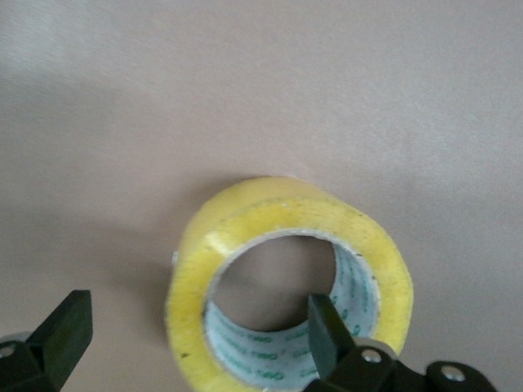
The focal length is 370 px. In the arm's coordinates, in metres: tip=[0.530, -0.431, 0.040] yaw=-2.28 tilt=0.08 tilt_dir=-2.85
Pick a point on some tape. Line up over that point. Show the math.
Tape: pixel (226, 360)
Where the gripper would land: (200, 313)
Gap right in the picture ≈ 0.010 m
Gap up in the picture ≈ -0.023 m
Picture right, in the arm's axes = (cos(yaw), sin(yaw)) = (cos(-2.28), sin(-2.28)) = (-0.651, -0.759)
Picture up, in the arm's axes = (-sin(yaw), cos(yaw)) = (0.759, -0.651)
Move = gap right × picture right + gap up × picture up = 0.010 × (-0.651, -0.759) + (-0.023) × (0.759, -0.651) = (-0.024, 0.007) m
New position = tip + move = (0.530, -0.431) + (-0.024, 0.007) = (0.506, -0.424) m
Length of the move = √((-0.024)² + 0.007²) = 0.025 m
Lined up to begin with (within 0.02 m)? 0.025 ≥ 0.02, so no
